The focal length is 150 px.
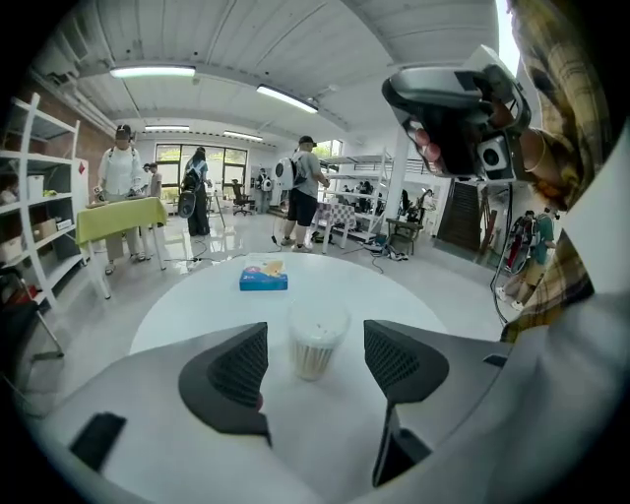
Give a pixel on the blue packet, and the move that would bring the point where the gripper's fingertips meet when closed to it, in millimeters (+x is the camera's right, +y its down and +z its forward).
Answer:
(263, 279), offset (-105, -1, 153)

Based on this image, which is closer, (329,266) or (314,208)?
(329,266)

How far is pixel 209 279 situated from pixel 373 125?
4354 millimetres

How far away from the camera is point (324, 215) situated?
2137 mm

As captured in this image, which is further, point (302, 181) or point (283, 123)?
point (283, 123)

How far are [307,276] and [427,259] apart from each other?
11.227ft

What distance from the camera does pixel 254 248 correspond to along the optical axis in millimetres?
2196

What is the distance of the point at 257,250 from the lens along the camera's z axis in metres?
2.125

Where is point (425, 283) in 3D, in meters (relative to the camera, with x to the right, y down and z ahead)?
(1.564, 0.457, 1.814)

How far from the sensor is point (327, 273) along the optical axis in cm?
36.1

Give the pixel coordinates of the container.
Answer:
(316, 344)

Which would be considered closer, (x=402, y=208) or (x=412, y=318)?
(x=412, y=318)

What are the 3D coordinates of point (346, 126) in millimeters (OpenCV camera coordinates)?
(790, -3285, 3195)

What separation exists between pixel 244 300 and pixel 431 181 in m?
9.581

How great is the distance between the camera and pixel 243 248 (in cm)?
213.4

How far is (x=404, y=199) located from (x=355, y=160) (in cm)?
166.3

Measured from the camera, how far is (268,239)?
2660 mm

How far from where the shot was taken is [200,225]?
233.5 cm

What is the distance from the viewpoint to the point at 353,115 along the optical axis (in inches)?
106.74
